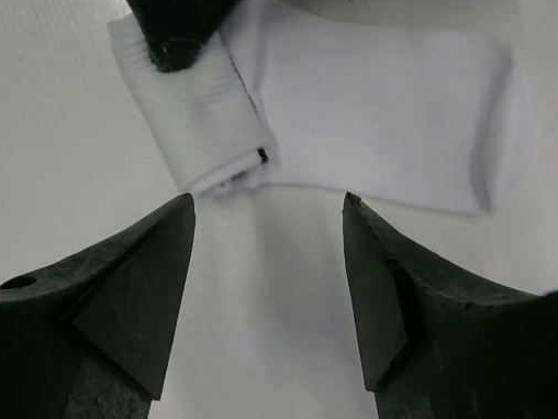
- how far left-right is the white sock at 401,116 relative to the hand
[A] 0.061 meters left
[B] 0.061 meters right
- [B] 0.061 meters right
- How much approach distance remains between the fingertips and the white sock at 401,116?
[A] 0.118 meters
[B] 0.063 meters
- [B] 0.063 meters
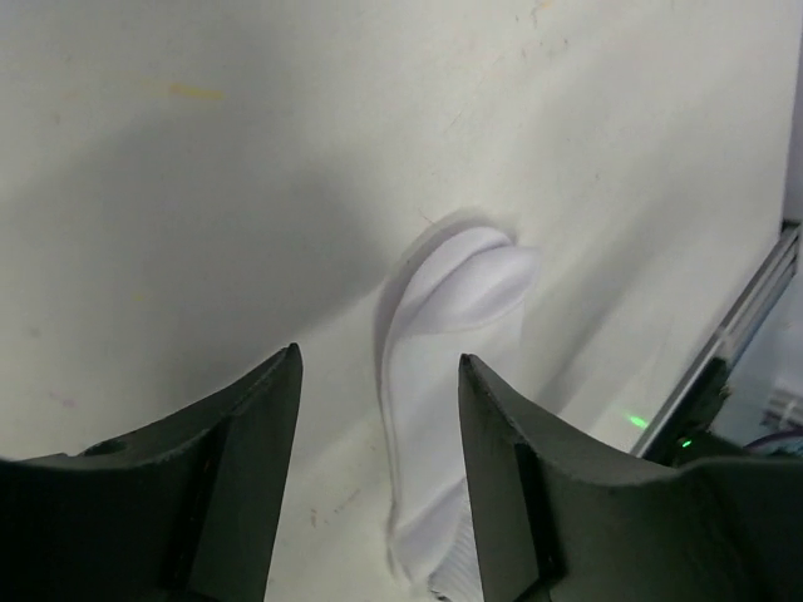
- how far left-right is the white sock at 461,306 relative to the hand
[A] 0.032 meters left
[B] 0.032 meters right
- [B] 0.032 meters right
- How much approach distance remains between the fingertips and the white sock at 461,306?
[A] 0.563 meters
[B] 0.053 meters
[C] 0.117 meters
[D] 0.256 meters
- [B] 0.053 meters
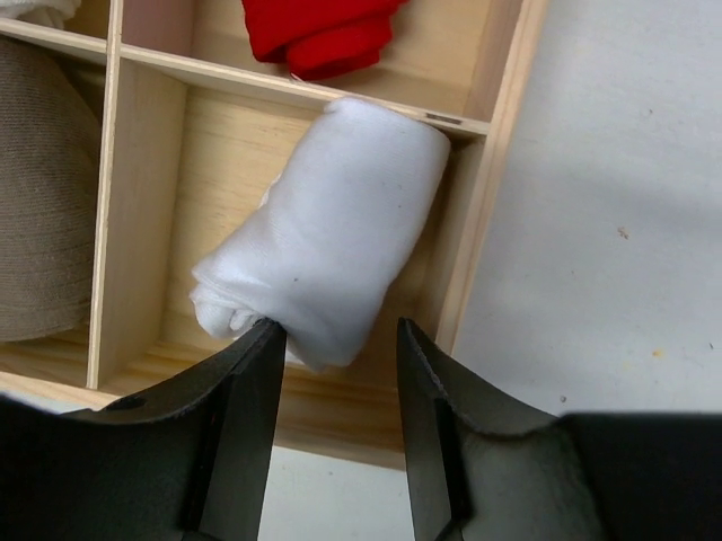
- how far left-right is the white sock at 314,259 relative to the hand
[metres]
- 0.008 meters left
- How much approach distance remains between the fingertips and the wooden tray at 204,123?
[A] 0.044 meters
[B] 0.071 meters
[C] 0.027 meters
[D] 0.017 meters
- [B] 0.071 meters
